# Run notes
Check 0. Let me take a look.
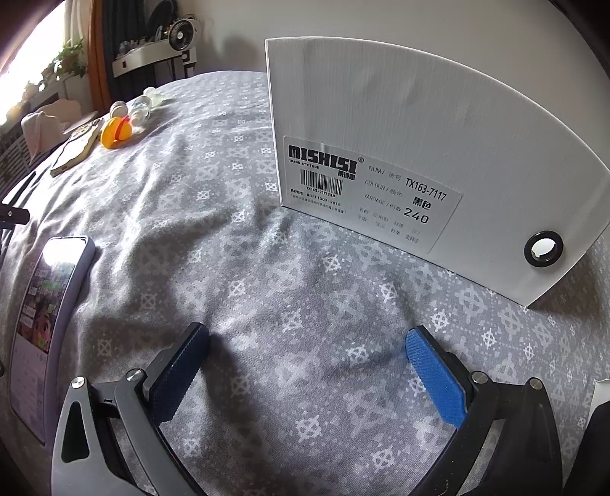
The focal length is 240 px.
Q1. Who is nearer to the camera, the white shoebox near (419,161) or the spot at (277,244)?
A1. The white shoebox near (419,161)

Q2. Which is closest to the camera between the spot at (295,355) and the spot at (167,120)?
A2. The spot at (295,355)

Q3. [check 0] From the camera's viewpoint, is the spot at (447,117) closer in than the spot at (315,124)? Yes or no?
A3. Yes

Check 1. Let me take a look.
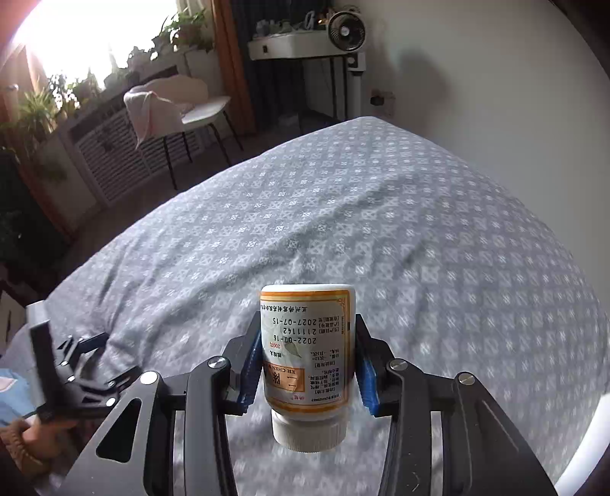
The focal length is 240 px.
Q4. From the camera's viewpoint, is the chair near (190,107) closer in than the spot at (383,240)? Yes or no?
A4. No

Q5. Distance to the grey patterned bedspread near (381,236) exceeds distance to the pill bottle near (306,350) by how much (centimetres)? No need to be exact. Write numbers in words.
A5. Eighteen centimetres

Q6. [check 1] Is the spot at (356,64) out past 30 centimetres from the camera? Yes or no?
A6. Yes

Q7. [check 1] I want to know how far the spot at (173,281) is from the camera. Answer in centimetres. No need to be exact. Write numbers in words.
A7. Twenty-six centimetres

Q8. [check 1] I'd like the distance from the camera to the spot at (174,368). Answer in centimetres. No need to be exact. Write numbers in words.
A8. Nineteen centimetres

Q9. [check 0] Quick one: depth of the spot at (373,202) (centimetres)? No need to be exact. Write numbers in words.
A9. Fifteen centimetres

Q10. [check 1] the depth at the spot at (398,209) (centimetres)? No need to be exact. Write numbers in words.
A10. Twenty-eight centimetres

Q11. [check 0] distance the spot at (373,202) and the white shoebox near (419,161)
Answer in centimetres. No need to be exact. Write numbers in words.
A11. Four centimetres

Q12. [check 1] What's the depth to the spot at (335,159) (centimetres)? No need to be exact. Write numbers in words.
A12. Thirty-eight centimetres

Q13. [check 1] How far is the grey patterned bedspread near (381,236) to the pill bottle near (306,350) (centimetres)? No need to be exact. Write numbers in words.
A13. Twenty-one centimetres

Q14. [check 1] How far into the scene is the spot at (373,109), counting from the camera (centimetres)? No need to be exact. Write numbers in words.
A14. One hundred six centimetres

